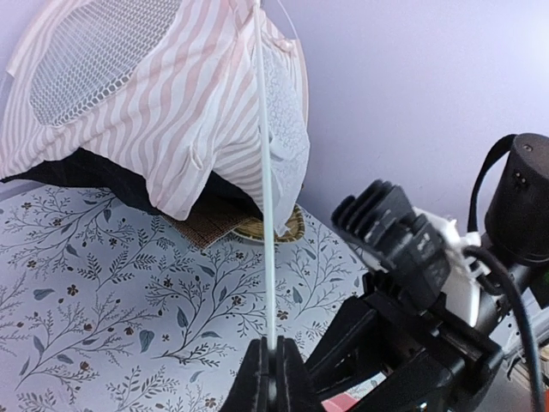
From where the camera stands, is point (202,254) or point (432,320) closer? I'd say point (432,320).
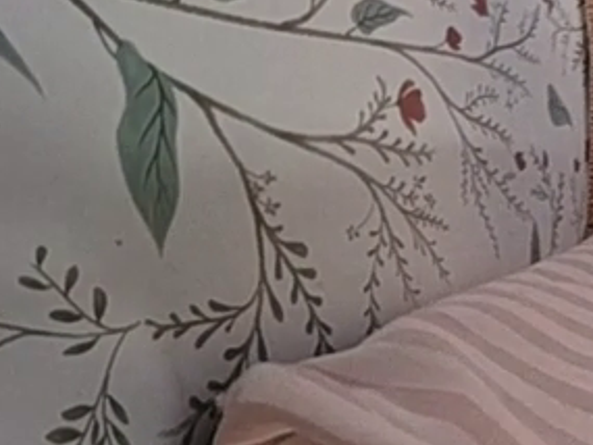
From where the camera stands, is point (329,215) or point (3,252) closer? I'd say point (3,252).
